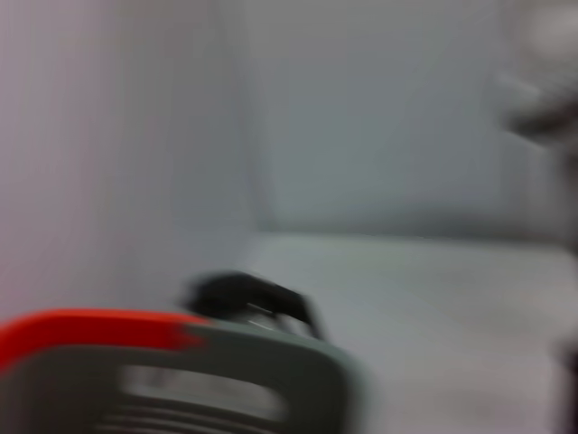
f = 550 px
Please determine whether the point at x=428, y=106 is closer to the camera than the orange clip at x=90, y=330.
no

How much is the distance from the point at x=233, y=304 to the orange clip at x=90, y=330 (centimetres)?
I'd say 15.5 cm.

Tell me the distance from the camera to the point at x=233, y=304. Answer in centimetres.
It's about 50.9 cm away.

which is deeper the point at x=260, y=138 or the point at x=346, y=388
The point at x=260, y=138 is farther.

